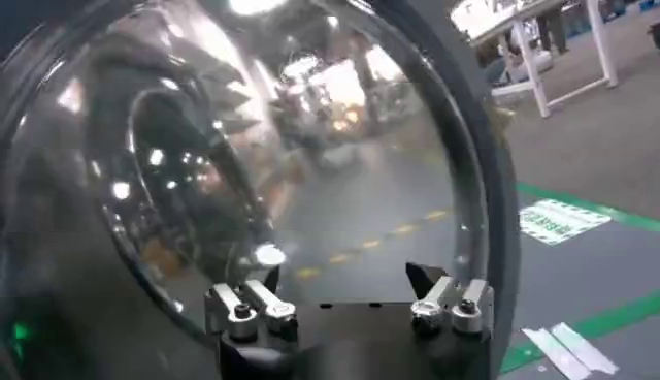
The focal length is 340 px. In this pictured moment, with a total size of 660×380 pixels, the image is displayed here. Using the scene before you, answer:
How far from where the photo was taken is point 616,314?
2.449ft

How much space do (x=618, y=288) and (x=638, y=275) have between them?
0.071 metres

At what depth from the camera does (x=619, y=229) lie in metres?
1.028

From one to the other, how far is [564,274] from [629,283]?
0.146 metres

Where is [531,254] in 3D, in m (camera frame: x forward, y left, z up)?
(1.108, -0.668, -0.210)

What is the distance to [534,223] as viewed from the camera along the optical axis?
4.255 feet

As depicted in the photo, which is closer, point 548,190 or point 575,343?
point 575,343

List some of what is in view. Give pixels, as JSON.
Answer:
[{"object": "door glass", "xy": [258, 155]}]

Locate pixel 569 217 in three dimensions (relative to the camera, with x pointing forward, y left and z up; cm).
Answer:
(123.9, -88.8, -9.9)

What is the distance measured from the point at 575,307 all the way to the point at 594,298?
5.0cm

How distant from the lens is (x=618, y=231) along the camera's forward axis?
3.339ft

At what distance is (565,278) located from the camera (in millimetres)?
924

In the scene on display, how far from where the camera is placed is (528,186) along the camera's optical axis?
1661 mm

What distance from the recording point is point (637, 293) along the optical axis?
2.539ft

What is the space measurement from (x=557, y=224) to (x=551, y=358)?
0.677m

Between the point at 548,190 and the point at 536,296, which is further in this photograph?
the point at 548,190

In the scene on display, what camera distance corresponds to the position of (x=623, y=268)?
2.842 ft
